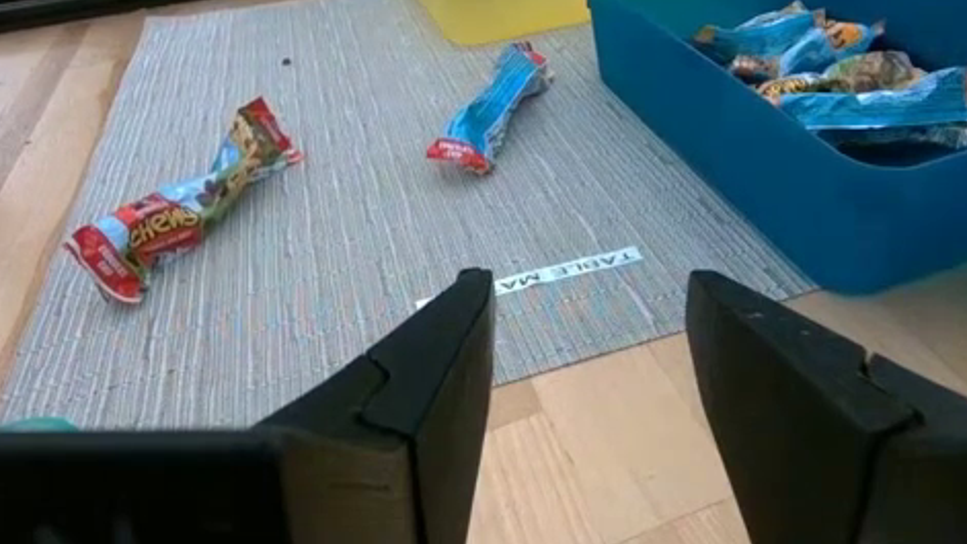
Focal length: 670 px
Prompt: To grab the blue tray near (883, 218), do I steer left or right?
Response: right

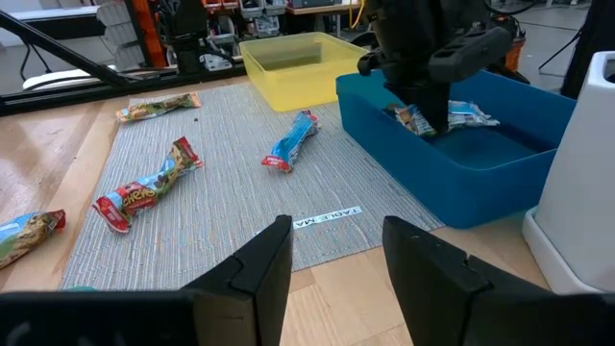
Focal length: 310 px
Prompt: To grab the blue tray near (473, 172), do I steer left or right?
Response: right

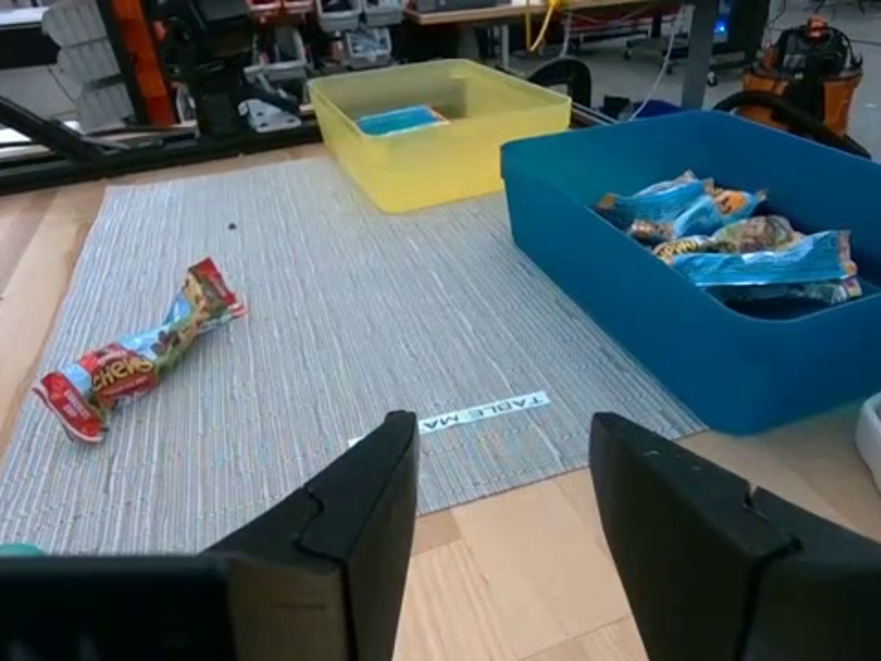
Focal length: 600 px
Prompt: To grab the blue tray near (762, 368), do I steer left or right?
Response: right

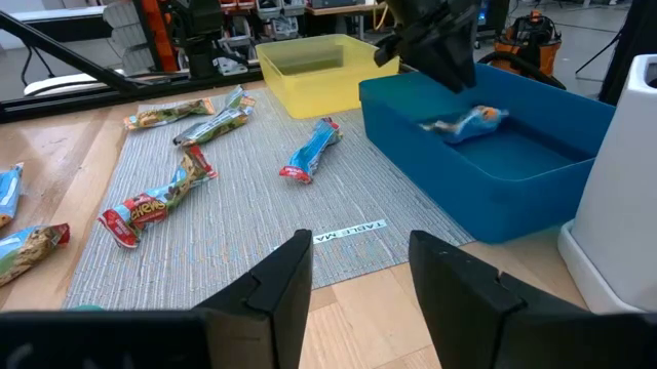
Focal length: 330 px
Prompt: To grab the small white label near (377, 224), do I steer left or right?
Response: right

